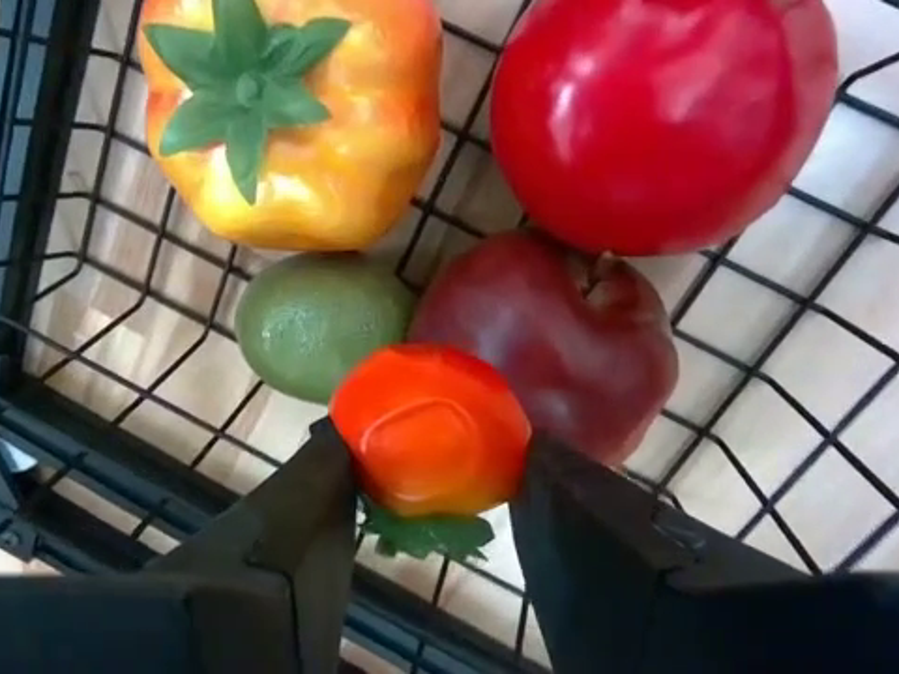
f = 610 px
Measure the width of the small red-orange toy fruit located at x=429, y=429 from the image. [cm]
2.8 cm
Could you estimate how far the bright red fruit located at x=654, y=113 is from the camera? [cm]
11.4 cm
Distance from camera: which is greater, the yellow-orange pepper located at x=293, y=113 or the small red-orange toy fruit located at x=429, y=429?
the yellow-orange pepper
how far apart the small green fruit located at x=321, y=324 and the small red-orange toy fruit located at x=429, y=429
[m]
0.086 m
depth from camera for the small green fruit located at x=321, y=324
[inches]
6.7 in
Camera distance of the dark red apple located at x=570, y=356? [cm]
14.0 cm
